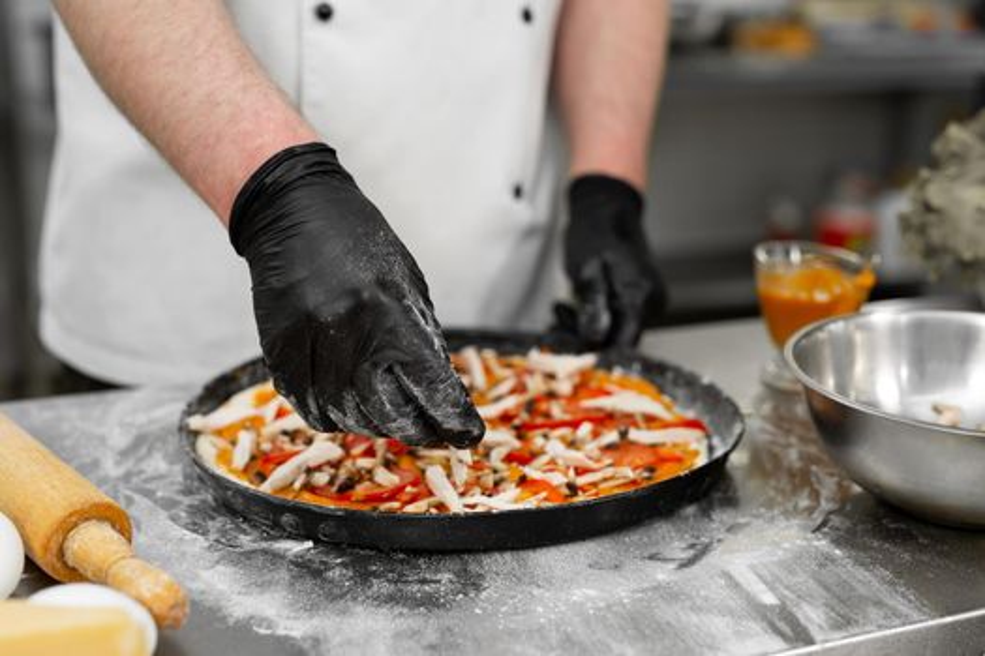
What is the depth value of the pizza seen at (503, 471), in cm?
Approximately 105.4 cm.
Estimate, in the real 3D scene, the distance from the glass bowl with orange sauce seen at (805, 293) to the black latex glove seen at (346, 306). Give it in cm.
Approximately 40.4 cm.
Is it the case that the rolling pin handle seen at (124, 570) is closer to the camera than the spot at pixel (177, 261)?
Yes.
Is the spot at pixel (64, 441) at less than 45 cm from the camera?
No.
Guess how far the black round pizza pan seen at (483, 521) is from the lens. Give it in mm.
It's about 966 mm away.
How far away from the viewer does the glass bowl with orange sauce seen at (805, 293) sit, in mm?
Looks like 1237 mm.
